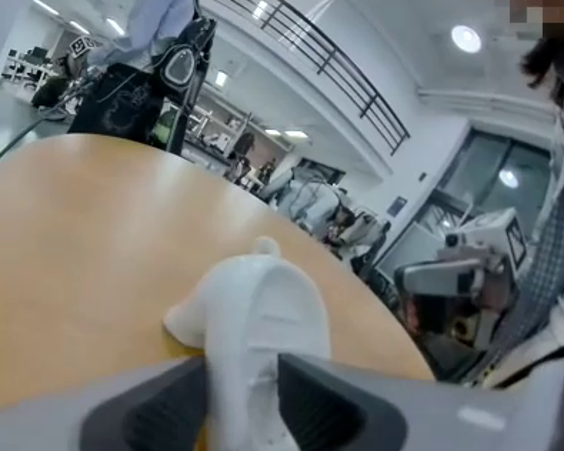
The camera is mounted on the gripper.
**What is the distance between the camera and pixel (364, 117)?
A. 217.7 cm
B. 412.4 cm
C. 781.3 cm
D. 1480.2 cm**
B. 412.4 cm

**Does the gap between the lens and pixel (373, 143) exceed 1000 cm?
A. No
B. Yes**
A. No

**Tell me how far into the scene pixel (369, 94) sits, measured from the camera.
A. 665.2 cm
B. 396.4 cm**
B. 396.4 cm

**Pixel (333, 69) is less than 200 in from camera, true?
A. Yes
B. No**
A. Yes

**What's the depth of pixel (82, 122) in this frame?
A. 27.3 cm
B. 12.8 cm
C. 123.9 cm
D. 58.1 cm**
D. 58.1 cm

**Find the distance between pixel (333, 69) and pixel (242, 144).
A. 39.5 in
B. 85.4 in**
B. 85.4 in

